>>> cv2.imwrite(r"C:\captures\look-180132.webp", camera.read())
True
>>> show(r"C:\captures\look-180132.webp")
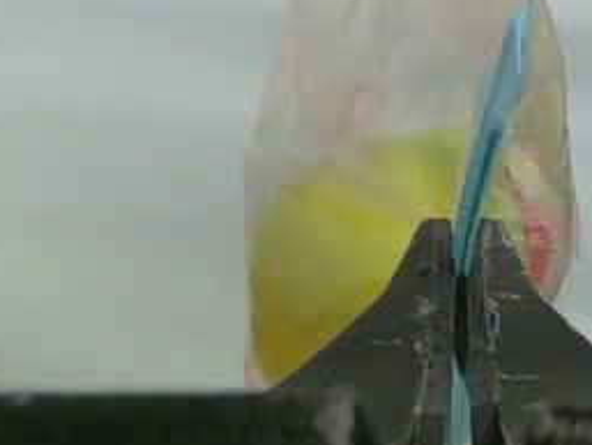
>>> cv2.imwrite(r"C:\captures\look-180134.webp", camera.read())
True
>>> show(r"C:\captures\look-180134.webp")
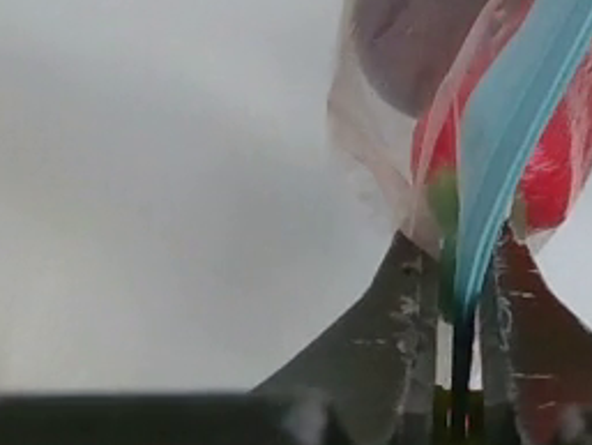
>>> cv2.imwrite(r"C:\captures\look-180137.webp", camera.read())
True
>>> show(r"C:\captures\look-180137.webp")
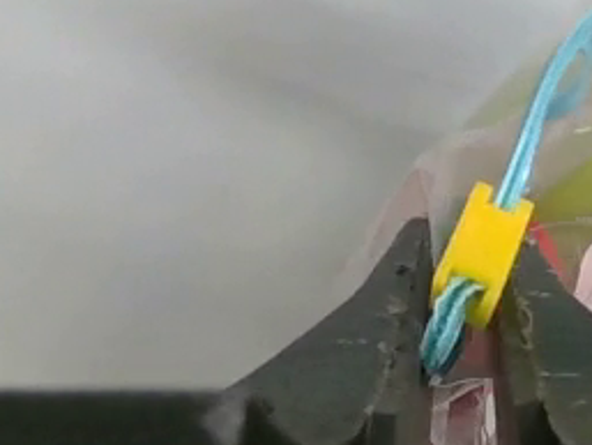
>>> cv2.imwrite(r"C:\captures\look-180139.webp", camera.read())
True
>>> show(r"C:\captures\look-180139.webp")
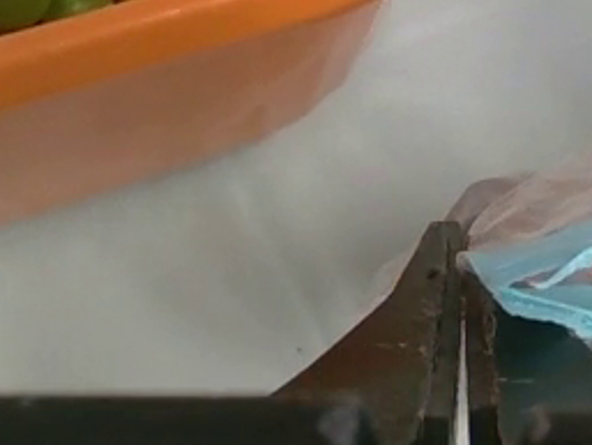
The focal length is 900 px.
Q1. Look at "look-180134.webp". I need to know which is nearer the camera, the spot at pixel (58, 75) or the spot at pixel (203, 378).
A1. spot at pixel (203, 378)

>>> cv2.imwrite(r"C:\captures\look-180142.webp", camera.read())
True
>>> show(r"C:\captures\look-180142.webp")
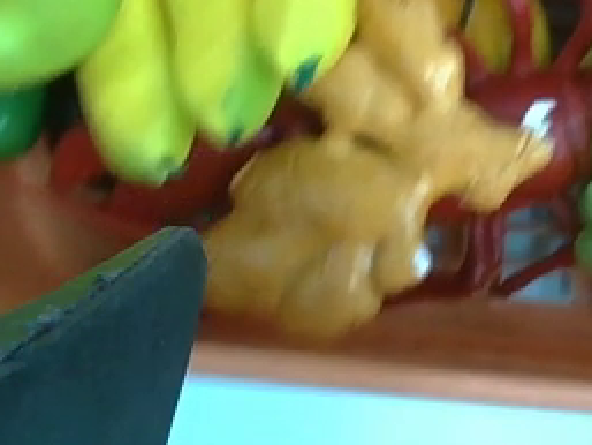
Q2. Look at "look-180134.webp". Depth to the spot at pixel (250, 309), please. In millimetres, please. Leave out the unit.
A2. 348

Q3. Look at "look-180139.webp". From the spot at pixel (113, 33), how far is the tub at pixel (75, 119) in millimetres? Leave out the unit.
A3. 73

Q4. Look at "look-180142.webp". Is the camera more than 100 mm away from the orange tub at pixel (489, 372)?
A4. yes

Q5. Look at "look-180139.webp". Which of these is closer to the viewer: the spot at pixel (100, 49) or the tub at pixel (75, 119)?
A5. spot at pixel (100, 49)

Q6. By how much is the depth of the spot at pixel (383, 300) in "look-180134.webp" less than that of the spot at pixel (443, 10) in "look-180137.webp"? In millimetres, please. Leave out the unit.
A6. 274

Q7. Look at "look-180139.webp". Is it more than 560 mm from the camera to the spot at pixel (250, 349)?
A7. no

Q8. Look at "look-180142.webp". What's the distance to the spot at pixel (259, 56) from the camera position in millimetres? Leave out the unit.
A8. 276

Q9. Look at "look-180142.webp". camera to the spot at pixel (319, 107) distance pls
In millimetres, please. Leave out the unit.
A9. 304

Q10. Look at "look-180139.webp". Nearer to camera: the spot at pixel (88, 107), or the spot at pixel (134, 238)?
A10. spot at pixel (88, 107)

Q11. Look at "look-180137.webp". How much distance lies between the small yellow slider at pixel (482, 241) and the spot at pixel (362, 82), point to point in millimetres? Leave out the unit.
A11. 263

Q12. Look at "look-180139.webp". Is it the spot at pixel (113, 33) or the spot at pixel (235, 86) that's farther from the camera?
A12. spot at pixel (235, 86)

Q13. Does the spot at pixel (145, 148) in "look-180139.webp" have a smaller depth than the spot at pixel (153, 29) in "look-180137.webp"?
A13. yes

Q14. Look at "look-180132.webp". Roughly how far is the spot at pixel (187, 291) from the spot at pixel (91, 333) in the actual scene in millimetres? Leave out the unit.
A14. 59

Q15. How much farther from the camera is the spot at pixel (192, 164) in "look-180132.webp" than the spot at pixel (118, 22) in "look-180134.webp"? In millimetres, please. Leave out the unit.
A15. 230

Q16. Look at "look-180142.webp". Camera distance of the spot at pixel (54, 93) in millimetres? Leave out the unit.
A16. 352

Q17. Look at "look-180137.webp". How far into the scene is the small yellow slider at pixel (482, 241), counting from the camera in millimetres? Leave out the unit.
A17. 112

